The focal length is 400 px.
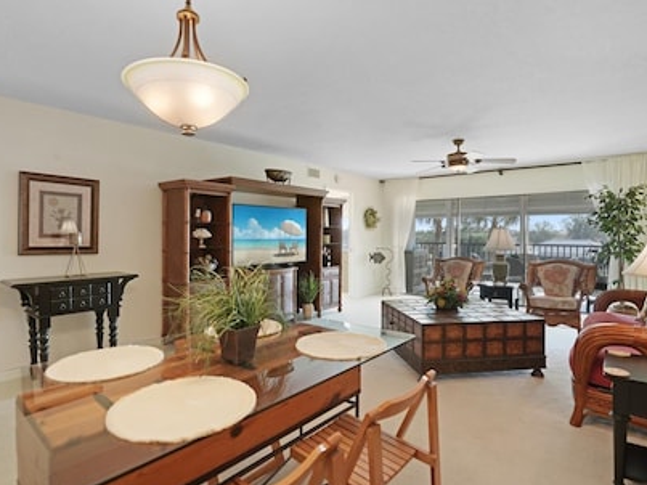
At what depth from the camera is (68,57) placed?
2460 millimetres

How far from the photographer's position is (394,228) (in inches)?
304

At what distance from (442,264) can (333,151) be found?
2506 millimetres

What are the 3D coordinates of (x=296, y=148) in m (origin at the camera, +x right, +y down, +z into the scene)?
(-0.35, -1.17, 5.05)

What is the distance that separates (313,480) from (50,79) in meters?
3.09

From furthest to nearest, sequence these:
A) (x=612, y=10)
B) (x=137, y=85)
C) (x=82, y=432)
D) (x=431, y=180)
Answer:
(x=431, y=180) > (x=612, y=10) > (x=137, y=85) > (x=82, y=432)

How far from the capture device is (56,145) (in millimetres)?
3454

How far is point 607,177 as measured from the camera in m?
5.66

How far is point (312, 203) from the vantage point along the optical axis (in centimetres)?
576

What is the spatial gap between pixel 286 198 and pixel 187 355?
167 inches

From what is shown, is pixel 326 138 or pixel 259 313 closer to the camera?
pixel 259 313

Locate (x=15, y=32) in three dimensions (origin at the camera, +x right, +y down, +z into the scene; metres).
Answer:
(-1.69, -1.15, 2.17)

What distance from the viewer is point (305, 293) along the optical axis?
5.52 meters

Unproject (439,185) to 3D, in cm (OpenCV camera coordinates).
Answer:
(205, -102, 728)

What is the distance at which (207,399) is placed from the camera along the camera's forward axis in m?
1.31

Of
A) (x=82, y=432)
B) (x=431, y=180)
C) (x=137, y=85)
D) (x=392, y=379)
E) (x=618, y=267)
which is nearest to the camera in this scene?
(x=82, y=432)

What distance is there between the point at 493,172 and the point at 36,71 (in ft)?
20.3

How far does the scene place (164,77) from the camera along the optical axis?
4.48 feet

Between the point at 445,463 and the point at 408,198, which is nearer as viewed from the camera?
the point at 445,463

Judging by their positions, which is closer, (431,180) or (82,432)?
(82,432)

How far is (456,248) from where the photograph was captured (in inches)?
287

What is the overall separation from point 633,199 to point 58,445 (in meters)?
6.13

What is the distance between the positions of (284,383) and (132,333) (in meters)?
3.05
